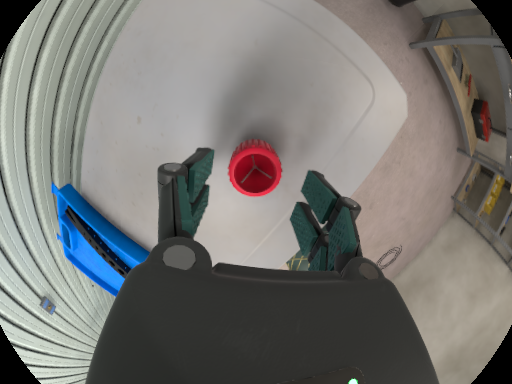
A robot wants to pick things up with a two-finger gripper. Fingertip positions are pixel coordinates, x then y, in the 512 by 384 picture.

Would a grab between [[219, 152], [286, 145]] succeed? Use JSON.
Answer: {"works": true}

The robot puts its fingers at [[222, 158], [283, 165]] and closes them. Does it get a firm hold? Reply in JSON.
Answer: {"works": true}

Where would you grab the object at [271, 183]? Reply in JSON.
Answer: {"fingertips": [[220, 165], [286, 161]]}

